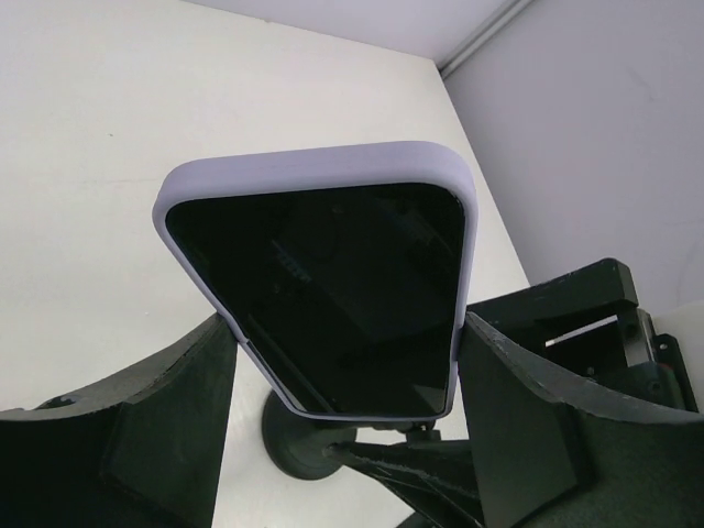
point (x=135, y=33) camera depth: 50.1 centimeters
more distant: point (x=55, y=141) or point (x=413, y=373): Point (x=55, y=141)
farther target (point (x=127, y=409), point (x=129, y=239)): Point (x=129, y=239)
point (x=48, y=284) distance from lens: 37.0 centimeters
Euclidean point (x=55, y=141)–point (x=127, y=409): 44.7 centimeters
